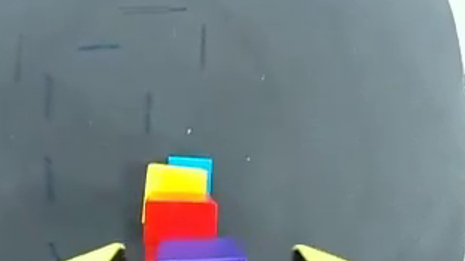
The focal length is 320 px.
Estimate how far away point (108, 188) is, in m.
0.236
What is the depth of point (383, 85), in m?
0.279
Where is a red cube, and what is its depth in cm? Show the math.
Location: (171, 218)
Edges: (143, 233), (215, 231)
Apparent span = √((215 - 143)² + (233 - 231)²) = 72 px
Actual span ≈ 3.3 cm
Depth = focal length × actual span / apparent span = 320 × 3.3 / 72 = 14.7 cm
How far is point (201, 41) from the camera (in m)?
0.256
